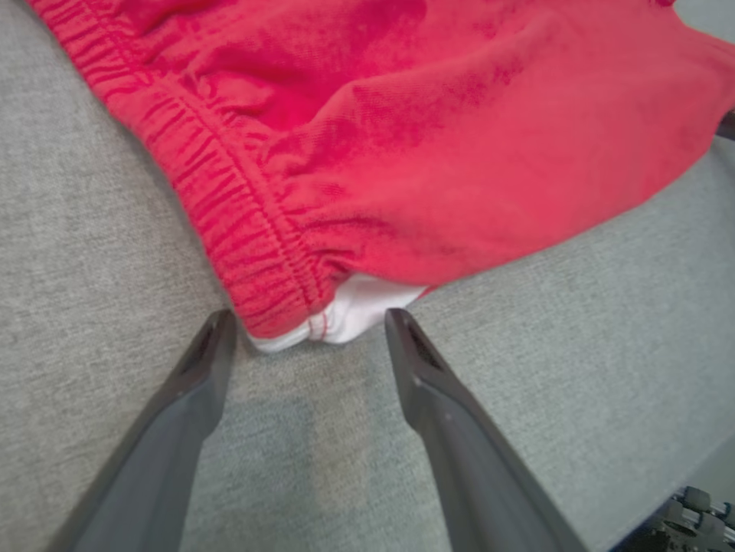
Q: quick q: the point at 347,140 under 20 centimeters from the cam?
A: yes
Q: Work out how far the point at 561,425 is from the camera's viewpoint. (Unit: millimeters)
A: about 139 millimeters
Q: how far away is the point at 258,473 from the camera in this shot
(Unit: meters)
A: about 0.097 meters
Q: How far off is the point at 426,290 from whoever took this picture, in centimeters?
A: about 12.9 centimeters
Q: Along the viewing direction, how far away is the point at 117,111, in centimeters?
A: about 9.9 centimeters
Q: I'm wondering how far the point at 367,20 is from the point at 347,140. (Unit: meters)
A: about 0.052 meters
